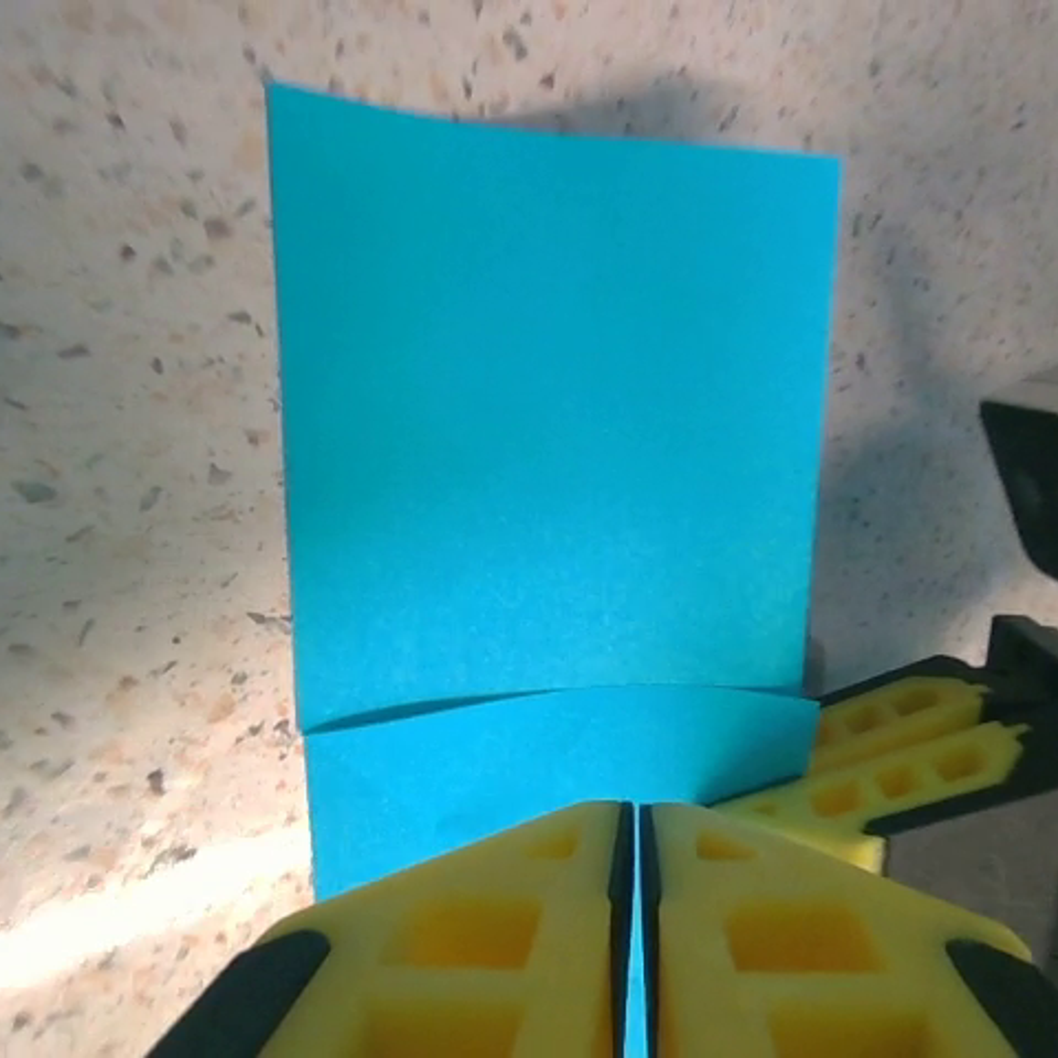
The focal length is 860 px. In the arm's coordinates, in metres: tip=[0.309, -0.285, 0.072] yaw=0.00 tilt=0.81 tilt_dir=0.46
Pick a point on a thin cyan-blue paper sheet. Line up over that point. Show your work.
Thin cyan-blue paper sheet: at (554, 340)
Spot straight below the gripper: (384, 703)
Error right in the image ~ 0.028 m
Error up in the image ~ 0.058 m
Image right, in the arm's axes = (cos(yaw), sin(yaw)) = (cos(0.00), sin(0.00)) = (1.000, 0.000)
Image up, in the arm's axes = (-sin(yaw), cos(yaw)) = (0.000, 1.000)
Move = error right * image right + error up * image up = 0.028 * (1.000, 0.000) + 0.058 * (0.000, 1.000) = (0.028, 0.058) m
Target = tip + move = (0.309, -0.285) + (0.028, 0.058) = (0.337, -0.227) m
Distance to move = sqrt(0.028**2 + 0.058**2) = 0.064 m
Already lined up (within 0.02 m)? 0.064 >= 0.02, so no
